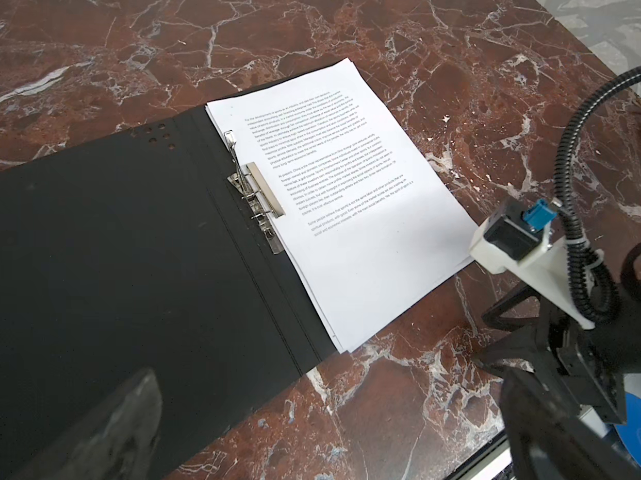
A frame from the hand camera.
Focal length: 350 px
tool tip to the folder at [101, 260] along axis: 20.2 centimetres
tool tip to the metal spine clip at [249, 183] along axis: 28.7 centimetres
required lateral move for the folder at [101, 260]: left
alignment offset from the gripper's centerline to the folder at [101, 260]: left by 20.7 centimetres, then down by 11.0 centimetres
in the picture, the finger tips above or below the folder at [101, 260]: below
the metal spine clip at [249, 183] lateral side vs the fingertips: left
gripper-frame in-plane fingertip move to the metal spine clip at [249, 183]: left by 8.3 centimetres, then down by 7.7 centimetres
